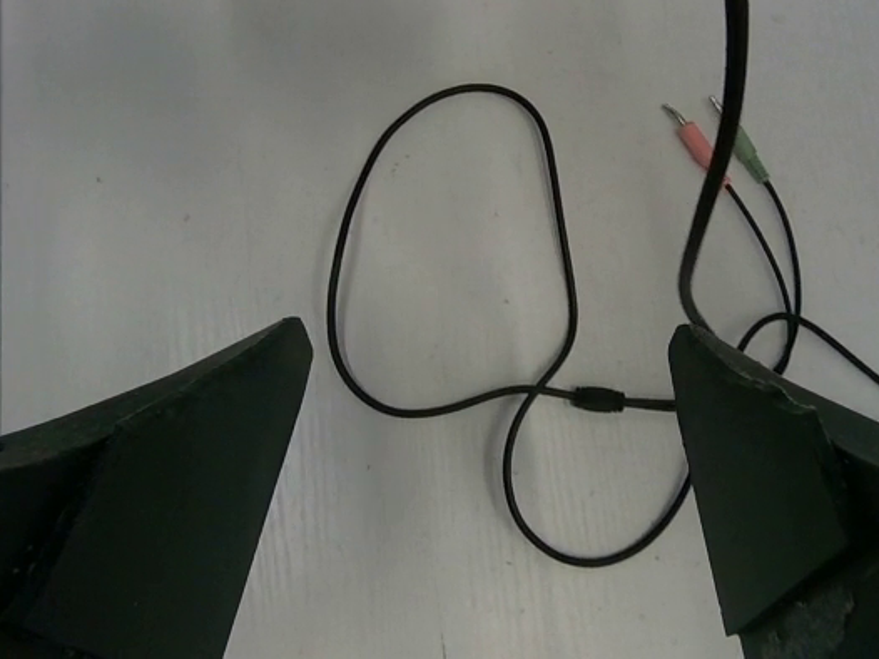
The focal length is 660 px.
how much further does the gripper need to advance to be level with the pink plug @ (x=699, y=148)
153 mm from the fingertips.
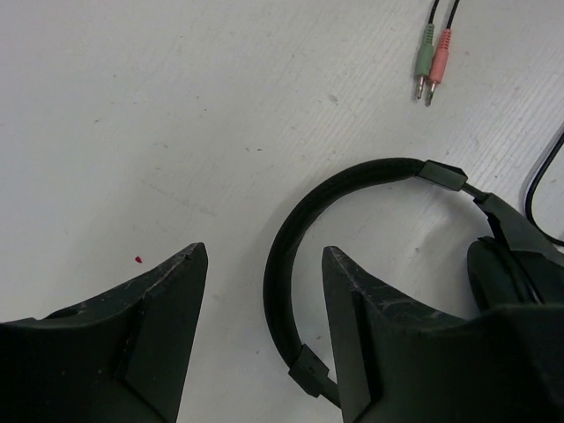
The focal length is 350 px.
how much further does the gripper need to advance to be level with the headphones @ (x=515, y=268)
13 mm from the fingertips.
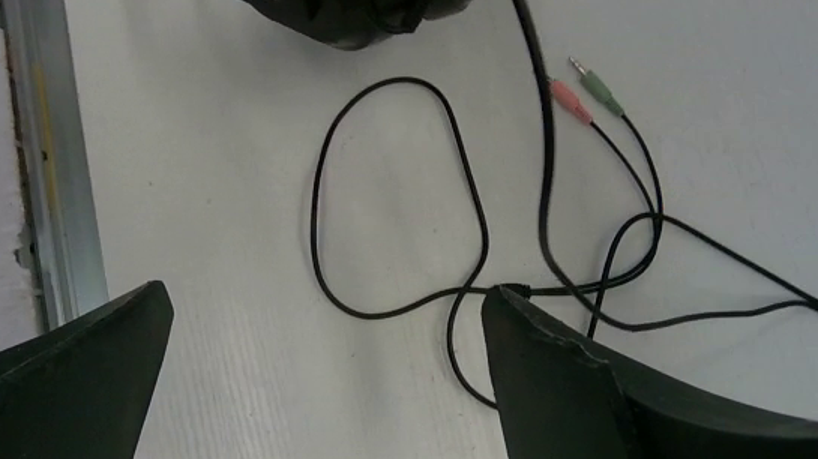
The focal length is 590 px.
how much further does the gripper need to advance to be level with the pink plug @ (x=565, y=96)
208 mm from the fingertips.
